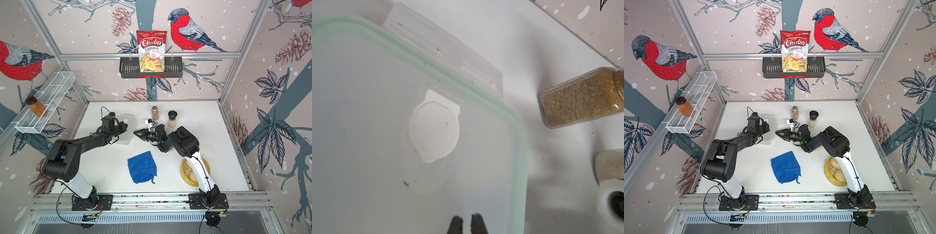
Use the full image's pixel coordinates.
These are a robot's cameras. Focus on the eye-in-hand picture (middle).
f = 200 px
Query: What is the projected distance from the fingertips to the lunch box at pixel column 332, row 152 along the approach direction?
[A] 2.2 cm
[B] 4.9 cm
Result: B
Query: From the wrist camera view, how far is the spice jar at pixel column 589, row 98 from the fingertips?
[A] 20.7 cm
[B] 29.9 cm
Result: A
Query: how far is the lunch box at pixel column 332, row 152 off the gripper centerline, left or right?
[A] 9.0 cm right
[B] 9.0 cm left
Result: B
